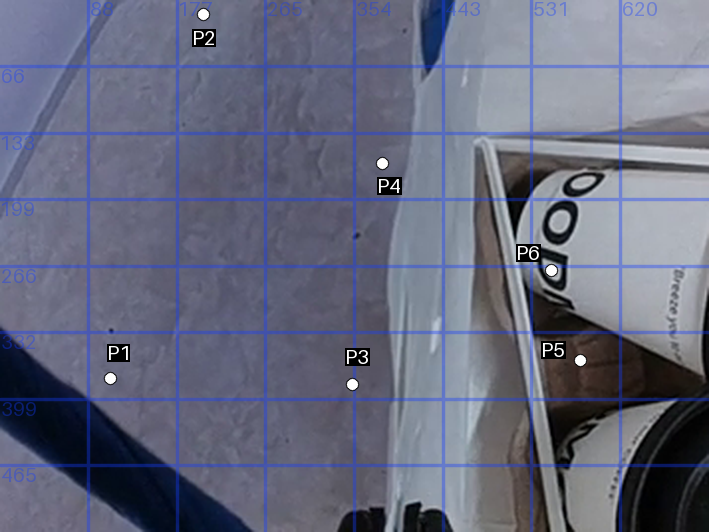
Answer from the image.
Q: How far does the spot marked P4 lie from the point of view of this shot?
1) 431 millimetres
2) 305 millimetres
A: 1) 431 millimetres
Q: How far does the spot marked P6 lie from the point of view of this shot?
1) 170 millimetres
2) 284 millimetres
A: 2) 284 millimetres
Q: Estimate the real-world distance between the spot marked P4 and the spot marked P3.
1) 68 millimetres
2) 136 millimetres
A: 2) 136 millimetres
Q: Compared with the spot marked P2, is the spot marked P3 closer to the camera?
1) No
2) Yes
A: 2) Yes
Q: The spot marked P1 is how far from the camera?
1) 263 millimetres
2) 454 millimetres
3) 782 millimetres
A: 2) 454 millimetres
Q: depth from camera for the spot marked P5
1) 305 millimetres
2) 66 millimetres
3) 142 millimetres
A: 1) 305 millimetres
